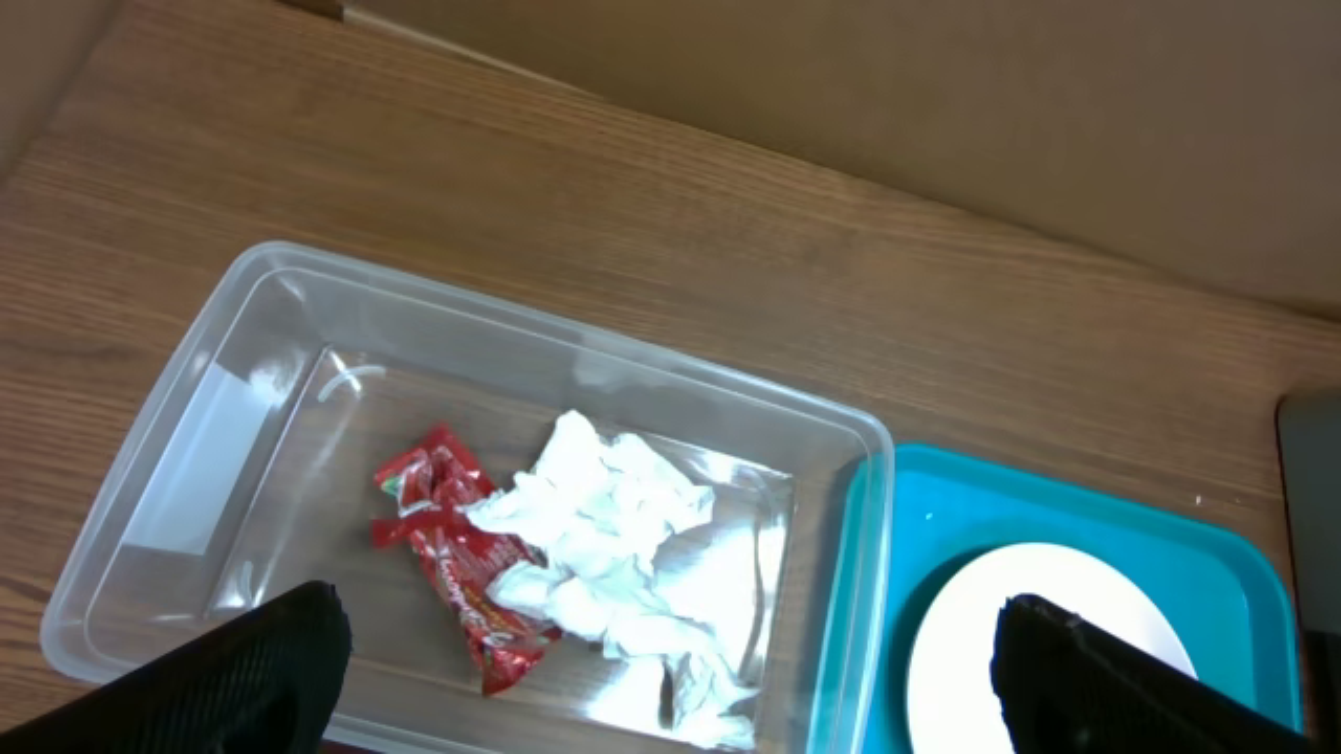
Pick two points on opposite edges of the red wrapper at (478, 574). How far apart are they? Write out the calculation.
Actual size ≈ 12.5 cm
Opposite edges: (394, 459), (539, 657)
Apparent size = √((539 − 394)² + (657 − 459)²) = 245 px
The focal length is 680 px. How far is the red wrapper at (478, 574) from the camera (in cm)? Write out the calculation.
Depth = focal length × actual size / apparent size = 680 × 12.5 / 245 = 34.7 cm
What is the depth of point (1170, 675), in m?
0.069
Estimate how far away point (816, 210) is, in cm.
49.1
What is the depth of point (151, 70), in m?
0.435
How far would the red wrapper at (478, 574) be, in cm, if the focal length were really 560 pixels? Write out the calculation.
Depth = focal length × actual size / apparent size = 560 × 12.5 / 245 = 28.6 cm
